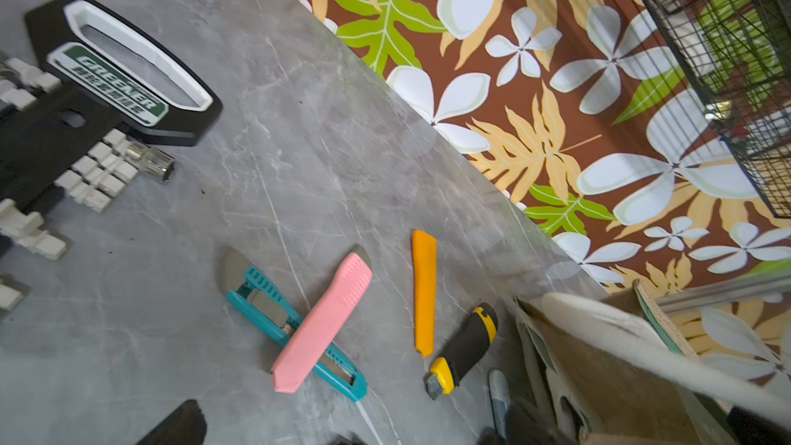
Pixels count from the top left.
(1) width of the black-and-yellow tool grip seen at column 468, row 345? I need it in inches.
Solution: 1.6 in
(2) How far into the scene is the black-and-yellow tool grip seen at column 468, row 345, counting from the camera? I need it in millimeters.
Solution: 354 mm
